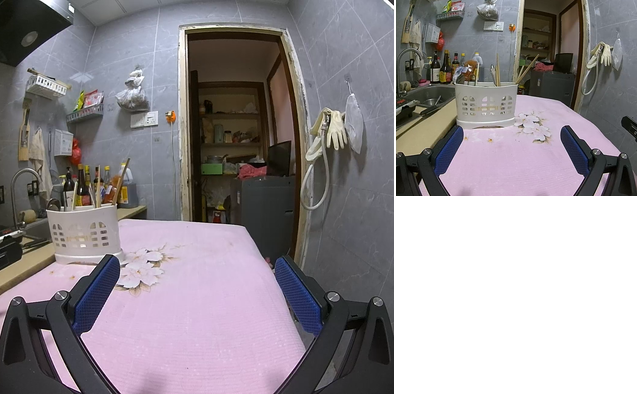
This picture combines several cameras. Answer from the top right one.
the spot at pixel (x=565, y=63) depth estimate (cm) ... 154.1
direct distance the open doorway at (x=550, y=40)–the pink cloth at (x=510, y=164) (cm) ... 241.4
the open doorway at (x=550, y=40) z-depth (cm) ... 211.5
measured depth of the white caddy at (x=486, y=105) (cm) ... 31.3
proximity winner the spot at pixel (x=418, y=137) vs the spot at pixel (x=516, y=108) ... spot at pixel (x=418, y=137)
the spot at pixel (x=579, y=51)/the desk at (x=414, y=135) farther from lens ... spot at pixel (x=579, y=51)
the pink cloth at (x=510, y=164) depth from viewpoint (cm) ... 20.9
